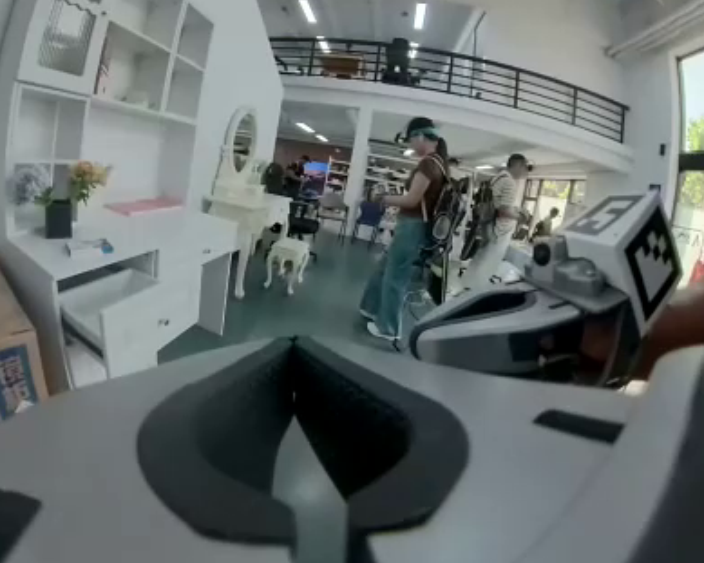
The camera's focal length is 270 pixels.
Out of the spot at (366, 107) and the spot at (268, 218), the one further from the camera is the spot at (366, 107).
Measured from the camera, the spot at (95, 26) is 0.39 metres away.
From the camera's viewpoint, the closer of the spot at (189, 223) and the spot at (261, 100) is the spot at (189, 223).
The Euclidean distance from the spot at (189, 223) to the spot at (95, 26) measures 0.96 metres.
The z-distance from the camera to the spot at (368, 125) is 4.28 metres.
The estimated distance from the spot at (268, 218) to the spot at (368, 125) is 3.12 metres.
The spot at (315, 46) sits 3.88 metres from the camera.
